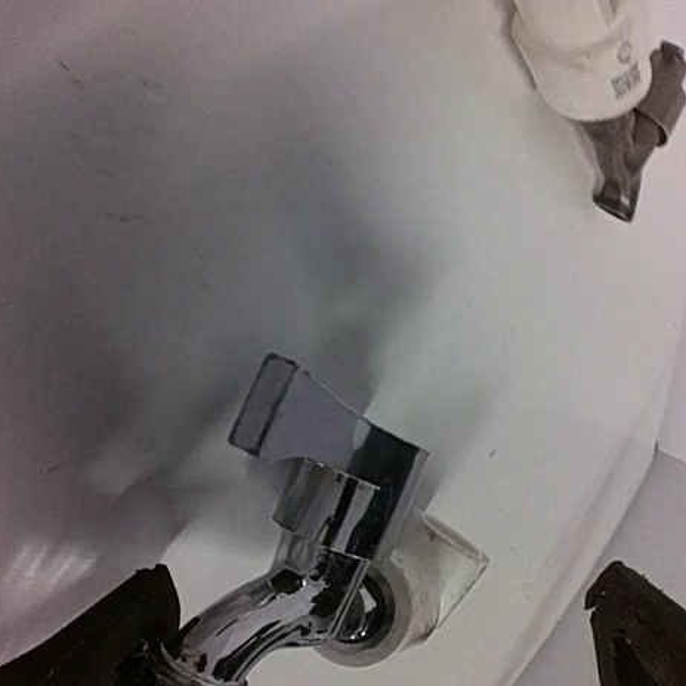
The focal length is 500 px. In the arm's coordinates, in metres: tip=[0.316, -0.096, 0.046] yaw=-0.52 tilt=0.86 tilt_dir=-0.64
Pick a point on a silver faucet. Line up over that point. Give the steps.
Silver faucet: at (346, 501)
Going straight down, the gripper lands at: (322, 548)
Error right in the picture ≈ 0.009 m
Error up in the picture ≈ 0.006 m
Picture right, in the arm's axes = (cos(yaw), sin(yaw)) = (cos(-0.52), sin(-0.52)) = (0.868, -0.497)
Picture up, in the arm's axes = (-sin(yaw), cos(yaw)) = (0.497, 0.868)
Move = error right * picture right + error up * picture up = 0.009 * (0.868, -0.497) + 0.006 * (0.497, 0.868) = (0.011, 0.001) m
New position = tip + move = (0.316, -0.096) + (0.011, 0.001) = (0.327, -0.095) m
Distance to move = sqrt(0.011^2 + 0.001^2) = 0.011 m
Lined up already (within 0.02 m)? 0.011 < 0.02, so yes
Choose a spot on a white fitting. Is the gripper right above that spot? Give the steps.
White fitting: at (586, 48)
Going straight down, the gripper lands at: (322, 548)
Error right in the picture ≈ 0.096 m
Error up in the picture ≈ 0.104 m
Picture right, in the arm's axes = (cos(yaw), sin(yaw)) = (cos(-0.52), sin(-0.52)) = (0.868, -0.497)
Picture up, in the arm's axes = (-sin(yaw), cos(yaw)) = (0.497, 0.868)
Move = error right * picture right + error up * picture up = 0.096 * (0.868, -0.497) + 0.104 * (0.497, 0.868) = (0.135, 0.043) m
New position = tip + move = (0.316, -0.096) + (0.135, 0.043) = (0.451, -0.053) m
Distance to move = sqrt(0.135^2 + 0.043^2) = 0.142 m
Lined up (within 0.02 m)? 0.142 >= 0.02, so no
